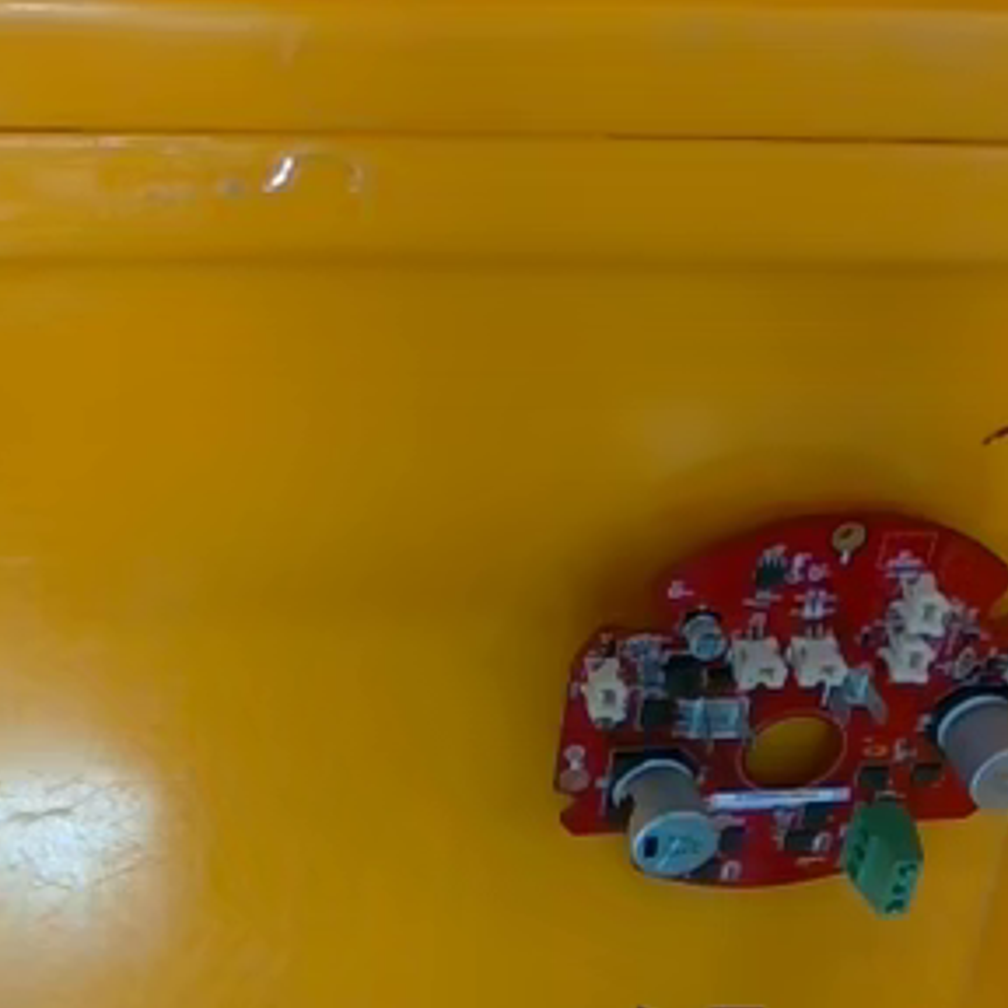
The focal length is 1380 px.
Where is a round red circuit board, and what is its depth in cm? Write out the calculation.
Pixel: (873, 635)
Edge pixels: (569, 798), (992, 613)
Size in the image = √((992 - 569)² + (798 - 613)²) = 462 px
True size ≈ 8.5 cm
Depth = focal length × true size / size in the image = 1380 × 8.5 / 462 = 25.4 cm
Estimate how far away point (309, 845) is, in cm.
27.2
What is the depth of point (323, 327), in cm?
23.4
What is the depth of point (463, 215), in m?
0.164
